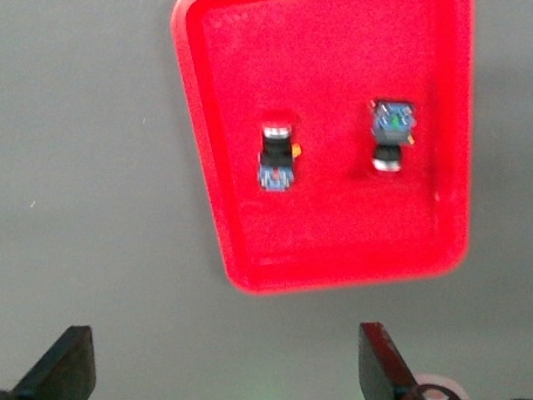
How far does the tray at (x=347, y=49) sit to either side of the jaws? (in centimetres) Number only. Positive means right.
9.7
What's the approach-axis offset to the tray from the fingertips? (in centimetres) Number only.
28.9
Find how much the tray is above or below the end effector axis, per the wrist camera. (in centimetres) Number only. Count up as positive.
16.5
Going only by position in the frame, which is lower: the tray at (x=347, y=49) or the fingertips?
the fingertips
